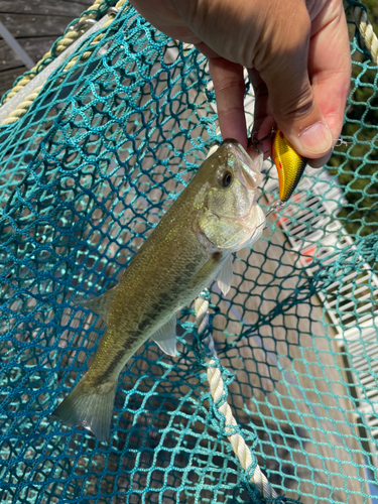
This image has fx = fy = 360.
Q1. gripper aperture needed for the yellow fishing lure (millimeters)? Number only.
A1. 18

